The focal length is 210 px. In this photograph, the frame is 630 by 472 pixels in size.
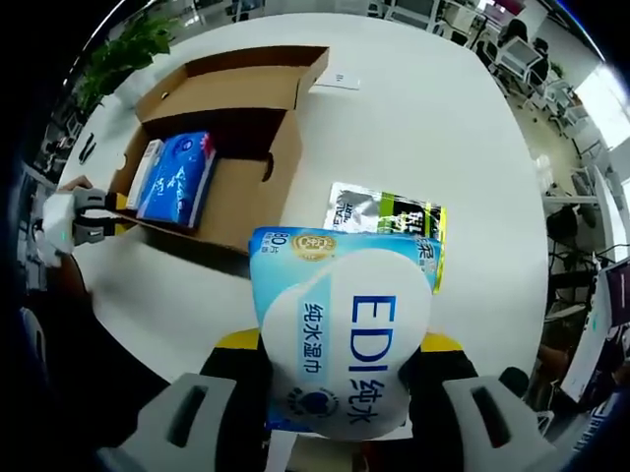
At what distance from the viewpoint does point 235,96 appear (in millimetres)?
203

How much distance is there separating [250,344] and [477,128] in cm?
49.4

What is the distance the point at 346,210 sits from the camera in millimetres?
253

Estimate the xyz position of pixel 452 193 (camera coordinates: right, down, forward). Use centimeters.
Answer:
(18.3, -6.9, 26.4)

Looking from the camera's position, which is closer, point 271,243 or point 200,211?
point 271,243

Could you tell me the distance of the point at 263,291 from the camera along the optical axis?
0.080 meters

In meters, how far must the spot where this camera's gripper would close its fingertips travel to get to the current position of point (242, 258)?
0.167

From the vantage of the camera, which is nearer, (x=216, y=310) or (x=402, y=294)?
(x=402, y=294)

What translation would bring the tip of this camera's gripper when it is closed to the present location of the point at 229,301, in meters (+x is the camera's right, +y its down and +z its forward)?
(-0.135, 0.022, 0.102)

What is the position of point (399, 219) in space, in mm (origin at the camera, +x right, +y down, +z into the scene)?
(88, -25, 249)

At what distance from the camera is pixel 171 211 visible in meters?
0.198

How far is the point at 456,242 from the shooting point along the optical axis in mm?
247

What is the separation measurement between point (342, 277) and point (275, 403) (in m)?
0.075

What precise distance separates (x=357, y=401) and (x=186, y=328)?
260 mm

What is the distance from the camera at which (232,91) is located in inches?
8.24

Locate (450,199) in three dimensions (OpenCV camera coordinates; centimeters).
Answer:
(17.7, -5.9, 26.1)

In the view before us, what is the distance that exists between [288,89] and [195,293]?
293mm

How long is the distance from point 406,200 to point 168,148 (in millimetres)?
347

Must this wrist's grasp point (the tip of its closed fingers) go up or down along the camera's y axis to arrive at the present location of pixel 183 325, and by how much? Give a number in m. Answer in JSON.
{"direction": "down", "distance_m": 0.066}

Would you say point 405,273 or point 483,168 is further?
point 483,168

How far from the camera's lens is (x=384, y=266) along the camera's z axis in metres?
0.077

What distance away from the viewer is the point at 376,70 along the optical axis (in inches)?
12.90

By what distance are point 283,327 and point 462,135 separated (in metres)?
0.412

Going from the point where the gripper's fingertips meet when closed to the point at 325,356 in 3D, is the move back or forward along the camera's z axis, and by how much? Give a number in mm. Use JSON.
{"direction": "back", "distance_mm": 51}

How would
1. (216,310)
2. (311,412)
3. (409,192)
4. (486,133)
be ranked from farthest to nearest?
(486,133) > (409,192) > (216,310) > (311,412)

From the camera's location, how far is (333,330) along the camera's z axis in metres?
0.077

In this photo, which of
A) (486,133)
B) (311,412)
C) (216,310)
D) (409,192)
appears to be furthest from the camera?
(486,133)
